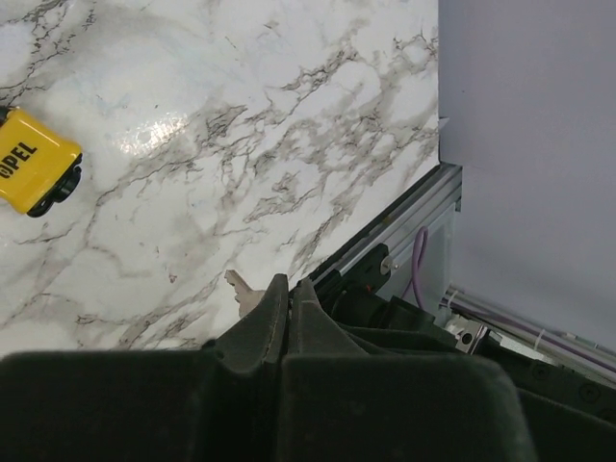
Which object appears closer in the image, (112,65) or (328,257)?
(112,65)

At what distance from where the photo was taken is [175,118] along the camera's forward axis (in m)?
0.271

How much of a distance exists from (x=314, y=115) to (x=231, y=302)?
0.657 ft

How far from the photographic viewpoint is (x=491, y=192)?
0.599m

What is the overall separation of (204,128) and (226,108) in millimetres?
25

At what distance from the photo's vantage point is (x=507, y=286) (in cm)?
68.6

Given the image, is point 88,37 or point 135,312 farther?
point 135,312

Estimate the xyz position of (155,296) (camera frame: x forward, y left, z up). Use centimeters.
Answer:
(30.9, 12.8, -5.0)

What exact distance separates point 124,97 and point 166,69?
0.035 meters

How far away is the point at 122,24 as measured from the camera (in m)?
0.229

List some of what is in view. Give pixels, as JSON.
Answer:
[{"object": "silver key", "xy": [242, 289]}]

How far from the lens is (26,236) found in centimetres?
23.1

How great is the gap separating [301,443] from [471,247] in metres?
0.724

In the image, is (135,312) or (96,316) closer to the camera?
(96,316)

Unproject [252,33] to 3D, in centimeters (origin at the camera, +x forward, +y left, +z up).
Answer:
(29.0, 4.5, 15.7)

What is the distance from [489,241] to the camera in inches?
25.81

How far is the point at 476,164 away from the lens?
0.589 m

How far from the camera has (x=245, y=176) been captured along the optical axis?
33.3 centimetres
